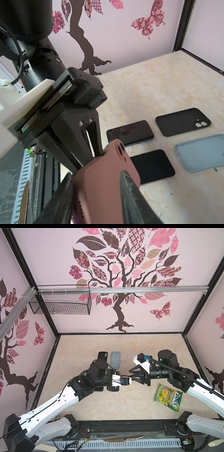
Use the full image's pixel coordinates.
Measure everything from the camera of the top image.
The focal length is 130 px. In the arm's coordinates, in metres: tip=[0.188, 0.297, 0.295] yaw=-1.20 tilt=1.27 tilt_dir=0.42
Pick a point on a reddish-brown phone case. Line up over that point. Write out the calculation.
Reddish-brown phone case: at (106, 178)
Going straight down, the gripper lands at: (113, 221)
Offset right in the image ≈ 0.008 m (as if seen from straight overhead; perspective puts the point's pixel left of the landing spot)
Offset up in the image ≈ 0.006 m
Image right, in the arm's axes = (cos(yaw), sin(yaw)) = (cos(-1.20), sin(-1.20)) = (0.362, -0.932)
Image up, in the arm's axes = (-sin(yaw), cos(yaw)) = (0.932, 0.362)
Move = offset right × image right + offset up × image up = 0.008 × (0.362, -0.932) + 0.006 × (0.932, 0.362) = (0.008, -0.005) m
Goal = tip + move = (0.188, 0.297) + (0.008, -0.005) = (0.196, 0.292) m
Distance to move = √(0.008² + (-0.005)²) = 0.009 m
Lined up before the move (within 0.02 m)? 0.009 < 0.02, so yes
